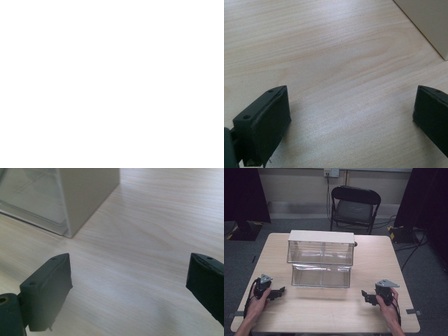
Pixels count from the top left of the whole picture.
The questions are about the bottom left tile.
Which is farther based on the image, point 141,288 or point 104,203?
point 104,203

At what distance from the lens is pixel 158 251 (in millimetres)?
165

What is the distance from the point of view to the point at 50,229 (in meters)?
0.20

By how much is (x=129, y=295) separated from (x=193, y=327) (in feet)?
0.19

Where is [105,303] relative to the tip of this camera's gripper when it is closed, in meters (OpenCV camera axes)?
(-0.017, 0.041, 0.026)

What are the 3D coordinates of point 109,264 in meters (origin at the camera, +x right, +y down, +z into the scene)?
(-0.002, 0.014, 0.160)

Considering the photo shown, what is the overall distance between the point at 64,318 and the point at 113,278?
0.06 m

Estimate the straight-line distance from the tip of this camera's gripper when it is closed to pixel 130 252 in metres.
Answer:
0.06

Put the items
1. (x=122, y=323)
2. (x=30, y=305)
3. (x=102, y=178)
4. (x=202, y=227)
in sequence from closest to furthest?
(x=30, y=305) < (x=122, y=323) < (x=202, y=227) < (x=102, y=178)

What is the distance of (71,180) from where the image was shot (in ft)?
0.50

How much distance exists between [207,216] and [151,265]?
0.10 meters

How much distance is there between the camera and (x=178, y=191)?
21.8cm

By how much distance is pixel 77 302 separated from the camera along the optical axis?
0.463 feet

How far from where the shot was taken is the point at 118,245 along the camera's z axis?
0.17 metres

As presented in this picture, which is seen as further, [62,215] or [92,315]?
[62,215]

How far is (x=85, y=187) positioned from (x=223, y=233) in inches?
6.60

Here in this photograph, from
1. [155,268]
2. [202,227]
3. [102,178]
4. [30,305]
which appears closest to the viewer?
[30,305]

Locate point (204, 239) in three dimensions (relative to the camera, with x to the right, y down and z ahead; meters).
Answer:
(0.105, -0.015, 0.168)

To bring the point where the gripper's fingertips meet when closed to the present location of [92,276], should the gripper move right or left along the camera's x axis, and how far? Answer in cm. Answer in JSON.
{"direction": "left", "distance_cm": 3.2}

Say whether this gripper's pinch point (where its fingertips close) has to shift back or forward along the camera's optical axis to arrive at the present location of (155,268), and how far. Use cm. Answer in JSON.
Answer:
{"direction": "forward", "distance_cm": 4.1}

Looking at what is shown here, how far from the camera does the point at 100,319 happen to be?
131 mm

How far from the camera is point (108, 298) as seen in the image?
0.461 ft

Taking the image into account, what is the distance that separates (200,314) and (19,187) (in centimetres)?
30.9

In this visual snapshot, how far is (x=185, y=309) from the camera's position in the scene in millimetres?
129

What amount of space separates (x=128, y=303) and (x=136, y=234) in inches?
3.23

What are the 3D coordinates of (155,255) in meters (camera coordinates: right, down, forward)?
(0.046, 0.003, 0.162)

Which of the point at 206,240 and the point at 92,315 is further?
the point at 206,240
